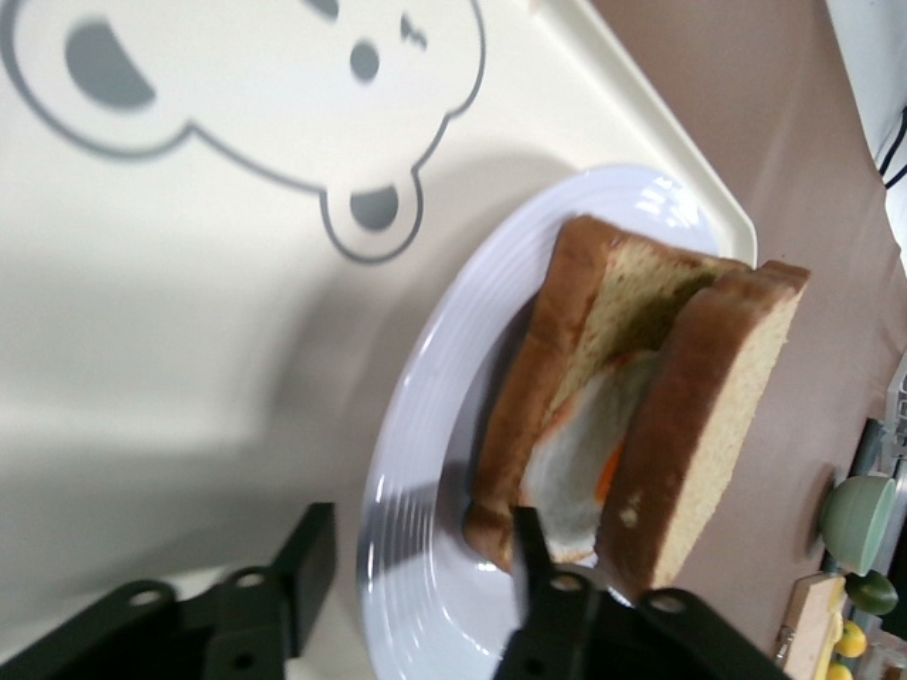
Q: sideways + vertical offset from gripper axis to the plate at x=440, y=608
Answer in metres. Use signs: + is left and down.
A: -0.004, 0.033
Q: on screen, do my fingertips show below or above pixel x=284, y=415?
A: Below.
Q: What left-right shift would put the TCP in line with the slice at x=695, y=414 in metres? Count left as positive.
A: -0.073
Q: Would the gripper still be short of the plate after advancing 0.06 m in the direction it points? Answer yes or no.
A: No.
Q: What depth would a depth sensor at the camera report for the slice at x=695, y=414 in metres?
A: 0.145
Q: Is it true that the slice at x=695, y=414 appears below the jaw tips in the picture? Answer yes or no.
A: No.
